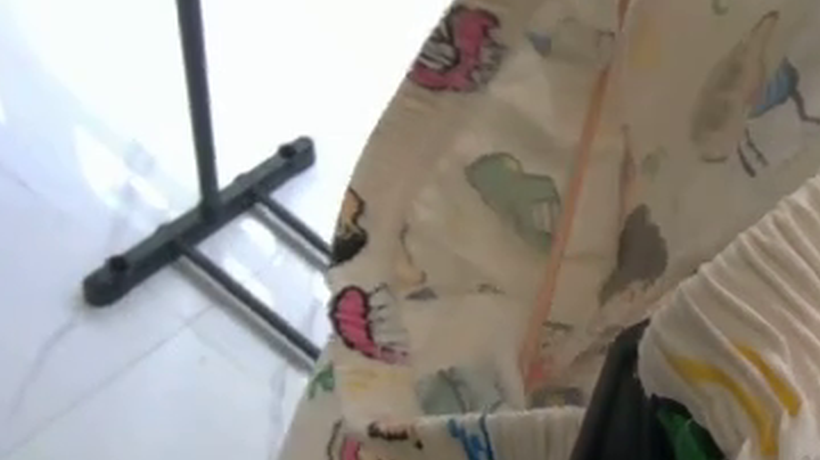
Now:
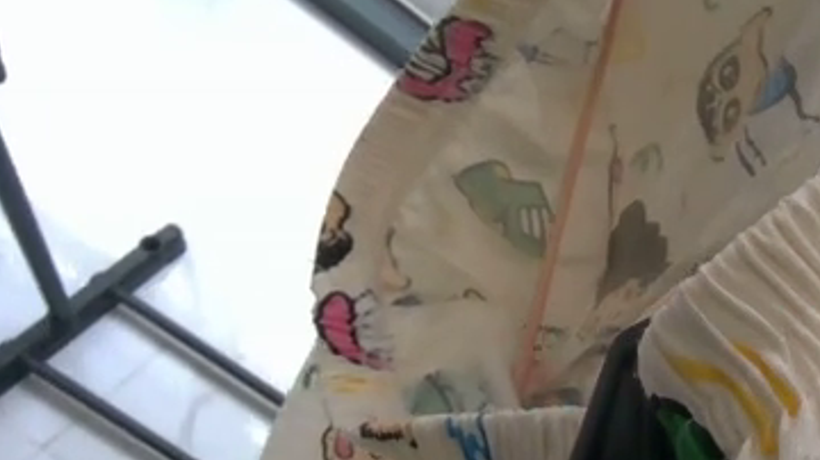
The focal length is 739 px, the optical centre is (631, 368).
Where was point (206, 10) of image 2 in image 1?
out of view
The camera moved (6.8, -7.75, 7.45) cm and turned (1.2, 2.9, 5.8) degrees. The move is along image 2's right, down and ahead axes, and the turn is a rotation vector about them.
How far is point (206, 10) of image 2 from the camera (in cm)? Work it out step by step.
Same point in image 1: out of view, so can't triangulate
Depth by eye ≈ 111.0 cm
